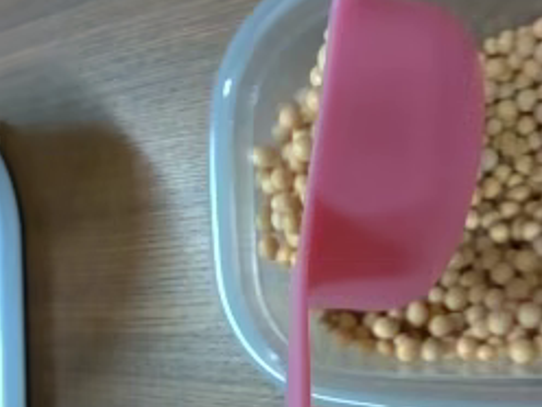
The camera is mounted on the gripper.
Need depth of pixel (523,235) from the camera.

Roughly 18.9 centimetres.

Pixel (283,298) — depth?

19.4 centimetres, roughly.

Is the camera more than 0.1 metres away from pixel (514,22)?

Yep.

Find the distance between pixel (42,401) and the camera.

33.5 centimetres.

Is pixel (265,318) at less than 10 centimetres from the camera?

Nope.

